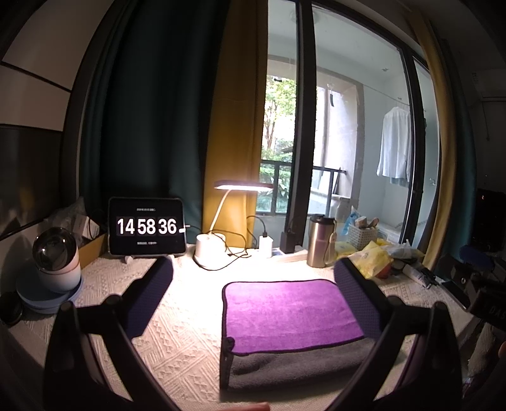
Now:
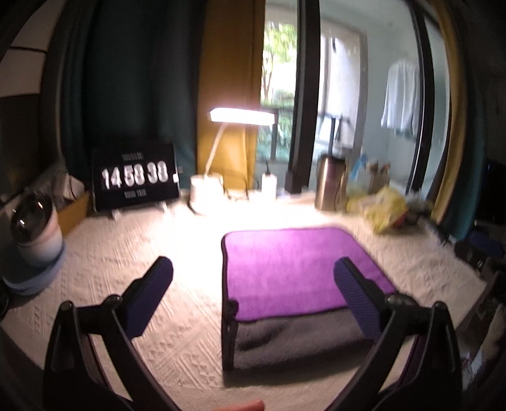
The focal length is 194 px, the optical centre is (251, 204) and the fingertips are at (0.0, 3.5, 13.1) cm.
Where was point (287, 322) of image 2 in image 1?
[273, 356]
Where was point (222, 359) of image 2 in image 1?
[219, 381]
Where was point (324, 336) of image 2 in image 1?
[303, 367]
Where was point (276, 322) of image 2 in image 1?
[264, 356]
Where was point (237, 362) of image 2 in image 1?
[231, 382]
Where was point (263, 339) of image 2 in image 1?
[253, 367]
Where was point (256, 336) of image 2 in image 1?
[247, 365]
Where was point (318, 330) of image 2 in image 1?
[298, 362]
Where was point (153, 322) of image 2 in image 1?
[163, 350]
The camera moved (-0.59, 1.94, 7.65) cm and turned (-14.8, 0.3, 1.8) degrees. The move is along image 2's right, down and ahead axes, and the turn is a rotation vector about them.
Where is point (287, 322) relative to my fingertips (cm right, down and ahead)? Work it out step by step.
In image 1: (273, 356)
Lens distortion: too large to triangulate
Estimated depth ≈ 21.4 cm
Right of the camera ≈ 4.7 cm
Down from the camera ≈ 15.4 cm
From the fingertips = (right, down, depth) − fingertips = (4.7, 15.4, 21.4) − (0.0, 3.5, 13.1) = (4.7, 11.9, 8.3) cm
Between the fingers? no
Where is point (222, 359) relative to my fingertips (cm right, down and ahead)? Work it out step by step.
In image 1: (219, 381)
Lens distortion: too large to triangulate
Estimated depth ≈ 16.7 cm
Right of the camera ≈ -3.3 cm
Down from the camera ≈ 17.9 cm
From the fingertips = (right, down, depth) − fingertips = (-3.3, 17.9, 16.7) − (0.0, 3.5, 13.1) = (-3.3, 14.4, 3.6) cm
Between the fingers? no
